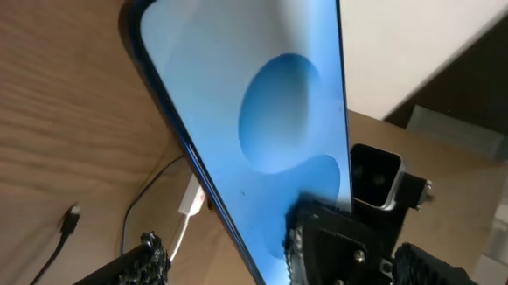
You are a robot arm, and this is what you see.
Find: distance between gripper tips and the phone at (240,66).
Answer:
2.6 in.
